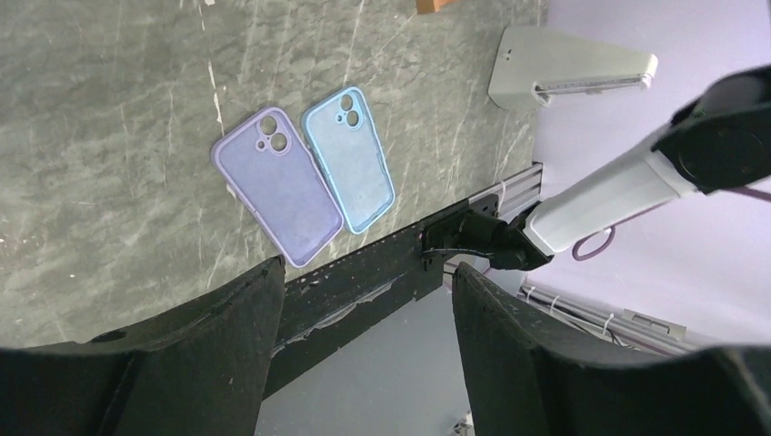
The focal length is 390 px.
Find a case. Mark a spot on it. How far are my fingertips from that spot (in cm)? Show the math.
Where the fingertips would meet: at (368, 266), depth: about 14.9 cm
Case: at (274, 179), depth: about 35.9 cm
Forward = object depth - fingertip depth = 35.9 - 14.9 = 21.0 cm
Right of the fingertips: about -9.5 cm
Down from the fingertips: about -5.5 cm
Distance = sqrt(forward^2 + right^2 + down^2) = sqrt(21.0^2 + (-9.5)^2 + (-5.5)^2) = 23.7 cm
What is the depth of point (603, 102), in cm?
68.4
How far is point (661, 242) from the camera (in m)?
0.688
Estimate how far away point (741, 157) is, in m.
0.288
